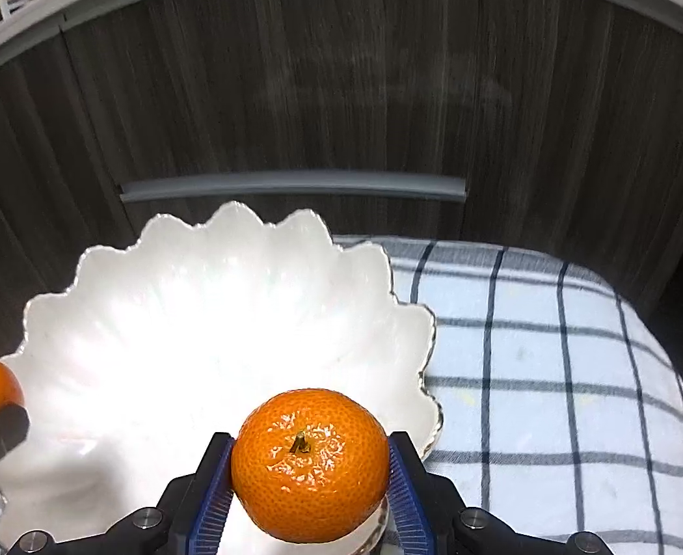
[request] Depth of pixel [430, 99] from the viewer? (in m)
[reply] Approximately 0.485 meters
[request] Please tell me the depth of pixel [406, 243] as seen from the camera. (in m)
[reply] Approximately 0.359 meters
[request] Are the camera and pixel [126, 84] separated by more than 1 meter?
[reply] No
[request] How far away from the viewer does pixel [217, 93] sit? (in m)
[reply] Approximately 0.511 meters
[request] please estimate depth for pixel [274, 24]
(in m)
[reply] Approximately 0.437 meters
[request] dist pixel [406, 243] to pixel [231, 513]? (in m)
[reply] Approximately 0.263 meters
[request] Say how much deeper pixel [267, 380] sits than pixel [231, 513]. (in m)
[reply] Approximately 0.067 meters
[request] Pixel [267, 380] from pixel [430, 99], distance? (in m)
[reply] Approximately 0.416 meters
